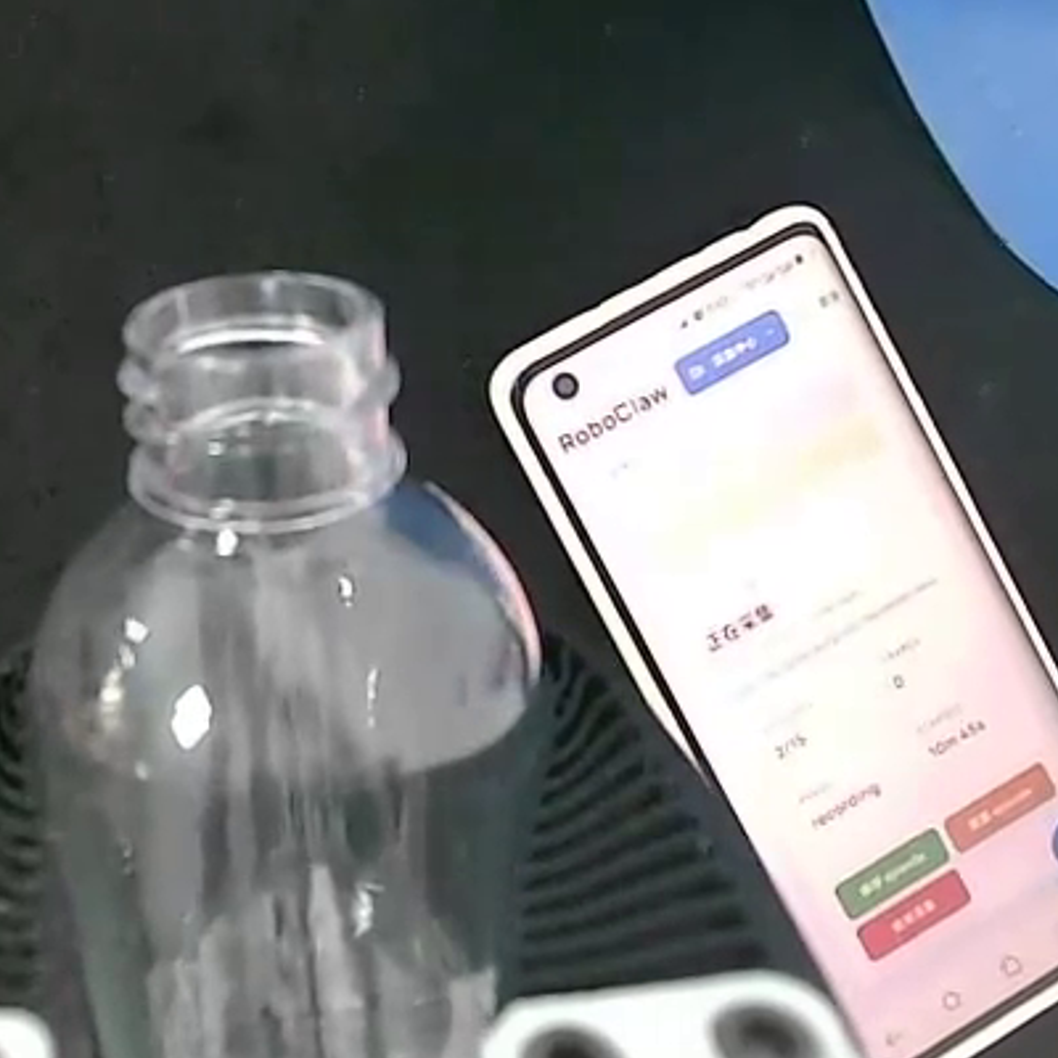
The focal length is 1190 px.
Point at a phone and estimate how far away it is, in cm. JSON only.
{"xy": [728, 445], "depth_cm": 24.1}
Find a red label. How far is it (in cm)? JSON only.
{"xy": [940, 895], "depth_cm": 24.3}
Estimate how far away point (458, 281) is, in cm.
23.5
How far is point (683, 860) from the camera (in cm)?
9.5
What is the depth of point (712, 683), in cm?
23.8
